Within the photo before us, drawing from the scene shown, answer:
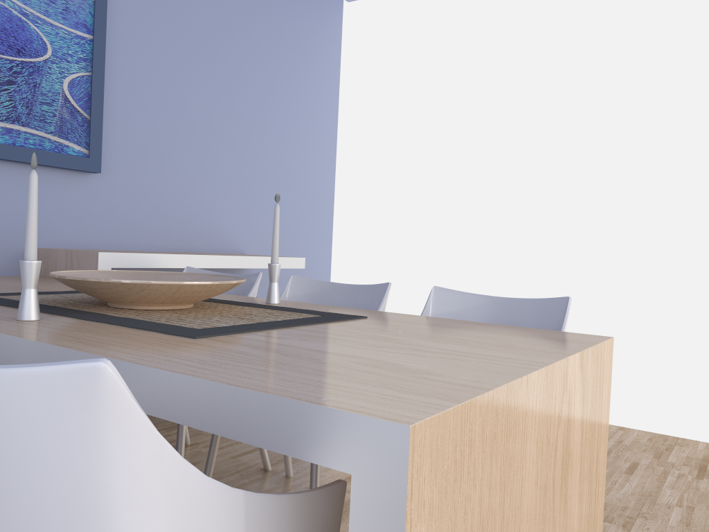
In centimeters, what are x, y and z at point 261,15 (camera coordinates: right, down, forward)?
(-57, -152, 374)

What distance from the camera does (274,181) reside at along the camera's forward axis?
391 centimetres

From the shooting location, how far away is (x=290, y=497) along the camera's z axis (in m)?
0.73

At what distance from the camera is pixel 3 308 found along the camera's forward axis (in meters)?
1.45

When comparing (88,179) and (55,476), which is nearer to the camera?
(55,476)

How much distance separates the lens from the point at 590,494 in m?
1.34

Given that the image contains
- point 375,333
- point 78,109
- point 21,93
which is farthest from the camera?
point 78,109

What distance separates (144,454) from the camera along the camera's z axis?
1.82ft

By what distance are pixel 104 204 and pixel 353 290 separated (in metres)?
1.43

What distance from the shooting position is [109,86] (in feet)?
9.55

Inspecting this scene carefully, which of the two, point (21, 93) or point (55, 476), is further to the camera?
point (21, 93)

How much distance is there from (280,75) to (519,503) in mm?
3439

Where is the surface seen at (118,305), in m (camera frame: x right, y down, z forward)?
(-0.59, 0.10, 1.54)

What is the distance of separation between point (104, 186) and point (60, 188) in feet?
0.73

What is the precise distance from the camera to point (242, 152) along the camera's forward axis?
12.0ft

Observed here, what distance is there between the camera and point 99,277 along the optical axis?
174 cm

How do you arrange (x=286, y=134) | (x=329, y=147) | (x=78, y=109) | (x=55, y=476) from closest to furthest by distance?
(x=55, y=476)
(x=78, y=109)
(x=286, y=134)
(x=329, y=147)

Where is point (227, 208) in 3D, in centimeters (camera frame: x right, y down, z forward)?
(-74, -33, 359)

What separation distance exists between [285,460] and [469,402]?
1769 millimetres

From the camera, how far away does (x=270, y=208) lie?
12.8 ft

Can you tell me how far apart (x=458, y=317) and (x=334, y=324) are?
639mm

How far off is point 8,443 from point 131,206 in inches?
105

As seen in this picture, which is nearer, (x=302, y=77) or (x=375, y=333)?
(x=375, y=333)
